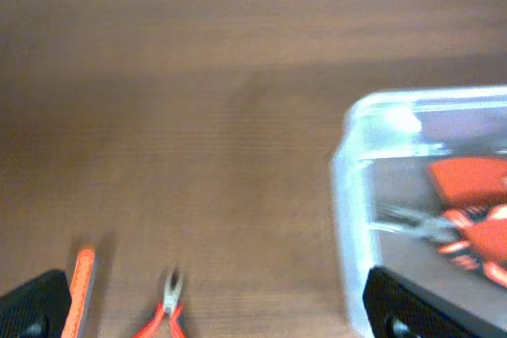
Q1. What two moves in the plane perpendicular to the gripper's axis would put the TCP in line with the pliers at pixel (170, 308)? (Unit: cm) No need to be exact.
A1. Left: 4 cm, down: 16 cm.

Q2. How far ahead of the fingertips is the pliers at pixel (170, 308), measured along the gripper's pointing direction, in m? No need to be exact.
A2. 0.13 m.

